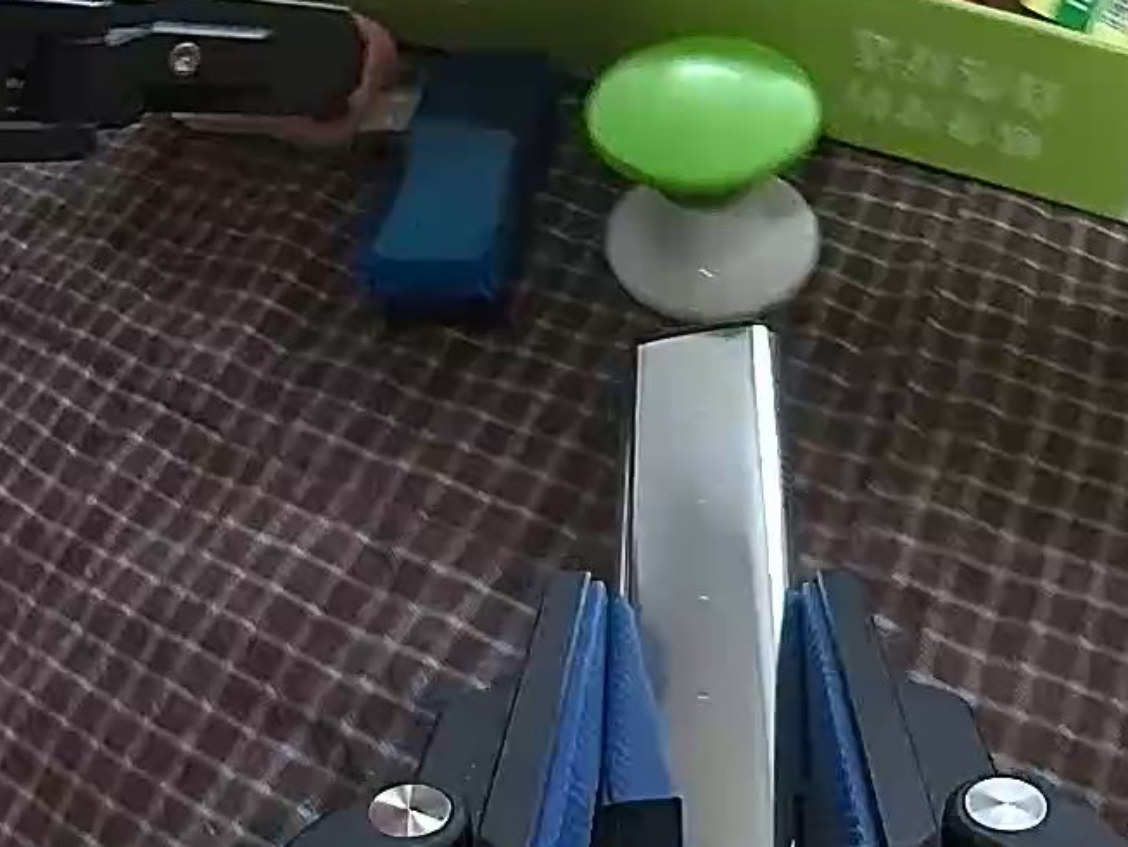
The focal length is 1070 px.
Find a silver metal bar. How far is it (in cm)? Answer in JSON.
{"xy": [702, 484], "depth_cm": 12.4}
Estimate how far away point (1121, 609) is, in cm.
12.8
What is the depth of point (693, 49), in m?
0.158
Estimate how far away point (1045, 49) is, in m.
0.147
